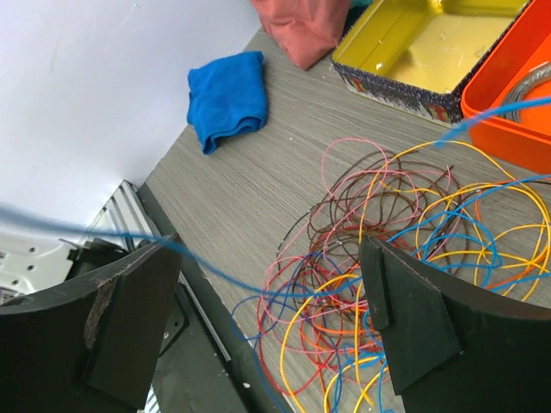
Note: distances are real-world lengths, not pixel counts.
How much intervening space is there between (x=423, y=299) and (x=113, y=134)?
27.23 inches

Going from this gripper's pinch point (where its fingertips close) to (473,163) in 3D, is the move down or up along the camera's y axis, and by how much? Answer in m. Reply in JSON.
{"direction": "up", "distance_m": 0.057}

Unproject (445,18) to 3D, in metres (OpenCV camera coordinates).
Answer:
(0.200, -0.222, 0.395)

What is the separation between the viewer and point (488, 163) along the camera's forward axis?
0.970ft

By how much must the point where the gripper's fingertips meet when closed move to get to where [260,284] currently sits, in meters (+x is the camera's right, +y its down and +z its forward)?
(-0.016, 0.073, 0.243)

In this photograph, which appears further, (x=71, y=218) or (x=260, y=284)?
(x=71, y=218)

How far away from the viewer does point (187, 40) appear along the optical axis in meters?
0.645

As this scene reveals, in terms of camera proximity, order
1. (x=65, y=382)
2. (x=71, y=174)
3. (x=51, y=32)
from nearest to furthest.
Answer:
(x=65, y=382)
(x=51, y=32)
(x=71, y=174)

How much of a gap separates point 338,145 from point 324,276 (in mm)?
160

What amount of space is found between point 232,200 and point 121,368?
15.38 inches

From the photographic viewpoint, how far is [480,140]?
0.288 metres

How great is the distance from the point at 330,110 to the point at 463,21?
17.5cm

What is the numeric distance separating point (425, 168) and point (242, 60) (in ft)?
1.193

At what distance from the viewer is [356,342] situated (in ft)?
0.954

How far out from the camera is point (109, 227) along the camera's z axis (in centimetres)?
67.1

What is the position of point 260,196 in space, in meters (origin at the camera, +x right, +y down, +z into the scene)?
(-0.022, -0.013, 0.452)

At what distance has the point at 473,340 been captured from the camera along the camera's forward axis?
69mm

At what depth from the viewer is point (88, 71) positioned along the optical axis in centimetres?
58.5

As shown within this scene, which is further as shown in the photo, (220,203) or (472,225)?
(220,203)

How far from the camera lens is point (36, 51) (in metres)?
0.534

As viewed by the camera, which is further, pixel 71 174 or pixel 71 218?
pixel 71 218

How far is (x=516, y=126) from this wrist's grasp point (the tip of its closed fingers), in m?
0.210

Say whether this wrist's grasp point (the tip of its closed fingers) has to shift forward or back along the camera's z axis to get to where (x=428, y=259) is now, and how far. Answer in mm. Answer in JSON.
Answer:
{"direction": "forward", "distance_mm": 139}

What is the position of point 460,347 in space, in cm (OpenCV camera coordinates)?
(4.1, 3.1, 7.4)

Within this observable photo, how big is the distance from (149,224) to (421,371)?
56.6cm

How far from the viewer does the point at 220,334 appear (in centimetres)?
40.5

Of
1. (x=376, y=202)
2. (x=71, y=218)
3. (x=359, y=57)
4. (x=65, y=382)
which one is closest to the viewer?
(x=65, y=382)
